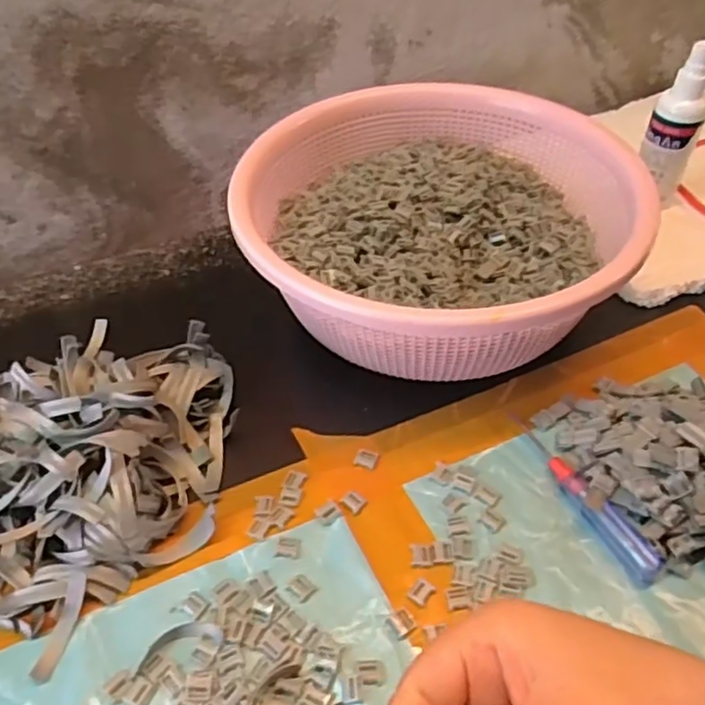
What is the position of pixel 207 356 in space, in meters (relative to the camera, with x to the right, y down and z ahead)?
(-0.099, 0.003, 0.447)

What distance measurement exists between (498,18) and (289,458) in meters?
0.41

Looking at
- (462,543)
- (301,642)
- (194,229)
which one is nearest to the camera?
(301,642)

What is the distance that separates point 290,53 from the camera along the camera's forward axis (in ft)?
1.66

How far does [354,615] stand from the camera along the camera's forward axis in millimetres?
342

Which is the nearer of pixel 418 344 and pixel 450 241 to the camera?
pixel 418 344

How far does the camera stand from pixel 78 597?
341mm

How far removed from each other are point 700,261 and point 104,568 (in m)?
0.45

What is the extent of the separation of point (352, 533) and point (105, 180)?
33.2 centimetres

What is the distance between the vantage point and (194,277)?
53.3 centimetres

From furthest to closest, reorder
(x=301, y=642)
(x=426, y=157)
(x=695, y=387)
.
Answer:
(x=426, y=157)
(x=695, y=387)
(x=301, y=642)

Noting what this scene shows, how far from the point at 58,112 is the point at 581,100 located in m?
0.48

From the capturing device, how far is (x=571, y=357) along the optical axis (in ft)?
1.52

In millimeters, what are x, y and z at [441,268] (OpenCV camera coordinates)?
(62, -58, 458)

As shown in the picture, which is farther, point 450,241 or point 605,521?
point 450,241

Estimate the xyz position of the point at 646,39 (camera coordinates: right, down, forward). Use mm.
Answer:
(281, -299, 630)

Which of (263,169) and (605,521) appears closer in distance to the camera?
(605,521)

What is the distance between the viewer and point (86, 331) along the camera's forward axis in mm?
490

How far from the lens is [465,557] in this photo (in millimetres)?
361

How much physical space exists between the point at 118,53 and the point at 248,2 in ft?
0.33

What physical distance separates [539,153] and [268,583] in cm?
38.4

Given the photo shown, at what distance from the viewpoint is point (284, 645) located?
0.33 meters

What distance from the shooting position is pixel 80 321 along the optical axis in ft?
1.65
